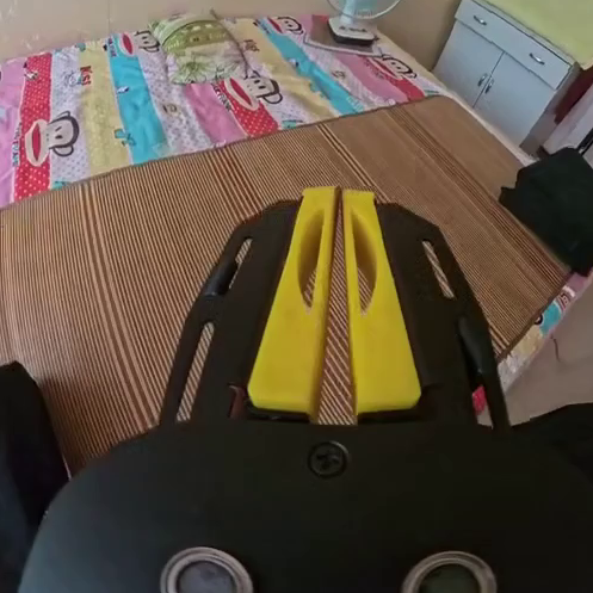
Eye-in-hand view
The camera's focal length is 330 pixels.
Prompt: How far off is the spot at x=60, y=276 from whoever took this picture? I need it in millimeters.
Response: Depth: 881mm.

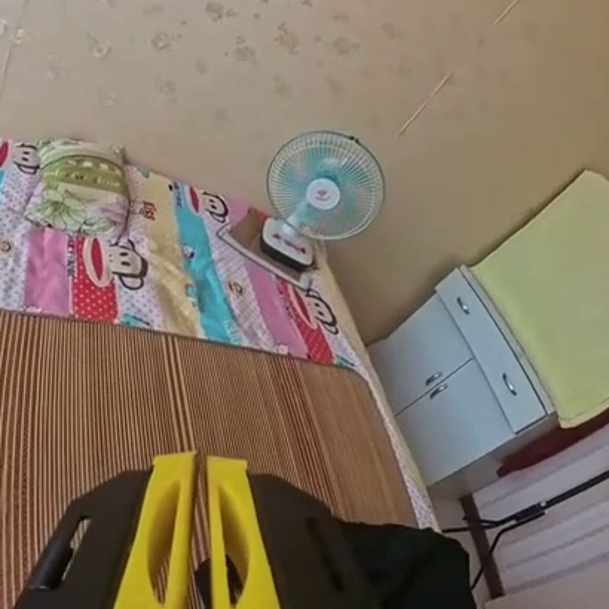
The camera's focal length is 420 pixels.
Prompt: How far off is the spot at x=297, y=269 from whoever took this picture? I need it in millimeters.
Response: Depth: 1998mm.

